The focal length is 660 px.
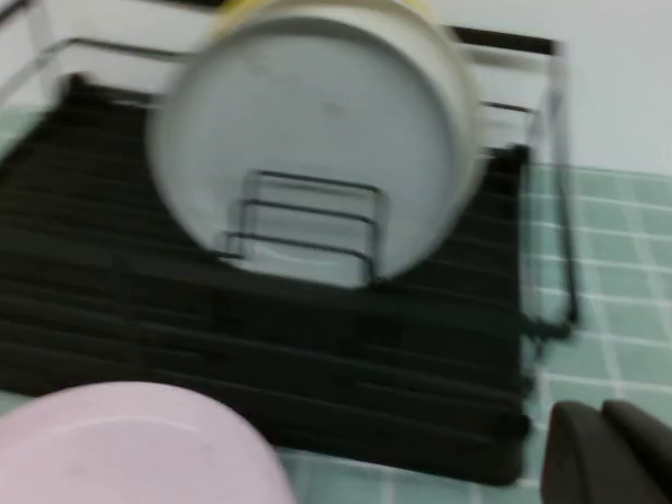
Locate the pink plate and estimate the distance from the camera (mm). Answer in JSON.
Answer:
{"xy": [124, 455], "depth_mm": 373}

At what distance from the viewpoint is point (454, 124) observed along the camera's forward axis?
0.39 m

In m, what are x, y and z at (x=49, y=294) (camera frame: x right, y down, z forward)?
(-0.196, 0.030, 0.455)

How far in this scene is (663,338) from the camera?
48.9cm

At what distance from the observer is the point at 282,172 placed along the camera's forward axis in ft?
1.38

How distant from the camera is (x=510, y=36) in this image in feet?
1.85

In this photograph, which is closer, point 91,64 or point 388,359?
point 388,359

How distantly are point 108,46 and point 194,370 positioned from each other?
0.36m

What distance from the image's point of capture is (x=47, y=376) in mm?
406

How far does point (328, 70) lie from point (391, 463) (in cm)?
23.0

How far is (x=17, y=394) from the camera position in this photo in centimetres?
40.8

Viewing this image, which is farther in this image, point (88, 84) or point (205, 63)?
point (88, 84)

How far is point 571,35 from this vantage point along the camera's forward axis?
0.56 metres

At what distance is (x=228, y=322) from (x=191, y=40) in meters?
0.30

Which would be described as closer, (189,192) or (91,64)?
(189,192)

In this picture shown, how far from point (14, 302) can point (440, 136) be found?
0.910 ft

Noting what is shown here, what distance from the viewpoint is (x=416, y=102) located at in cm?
38.6

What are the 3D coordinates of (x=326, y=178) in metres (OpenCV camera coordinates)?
(-0.006, -0.046, 0.418)
